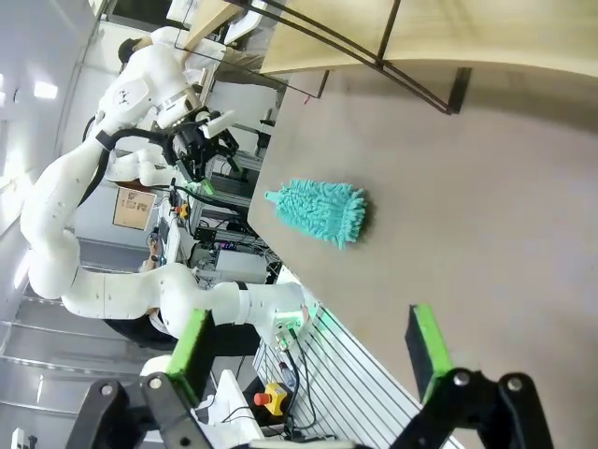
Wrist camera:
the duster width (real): 4.6 inches.
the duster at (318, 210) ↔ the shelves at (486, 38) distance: 17.0 inches.
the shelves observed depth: 9.3 inches.
